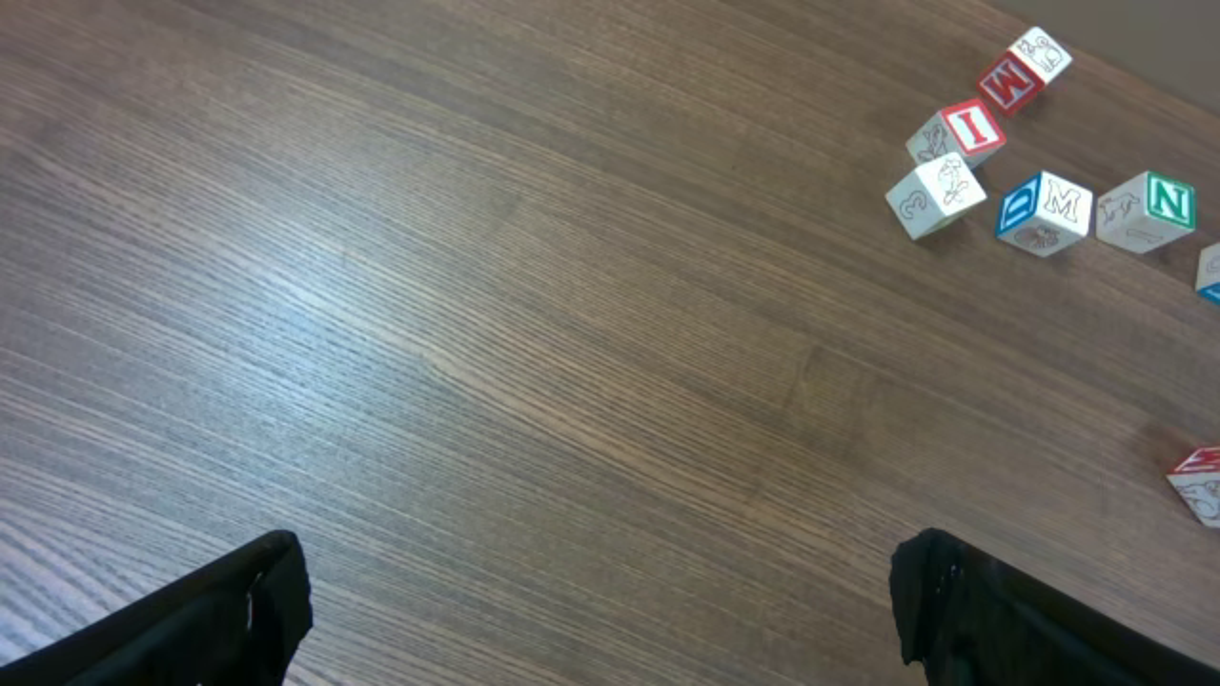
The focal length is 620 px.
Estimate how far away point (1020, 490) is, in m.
0.303
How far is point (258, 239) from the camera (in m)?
0.278
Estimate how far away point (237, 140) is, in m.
0.291
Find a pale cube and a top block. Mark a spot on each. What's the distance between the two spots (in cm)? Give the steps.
Pale cube: at (938, 191), depth ≈ 31.3 cm
Top block: at (1036, 60), depth ≈ 34.9 cm
Offset across the image ≈ 11.4 cm
Depth offset = 34.9 - 31.3 = 3.6 cm
Straight-line distance = √(offset across the image² + depth offset²) = √(11.4² + 3.6²) = 12.0 cm
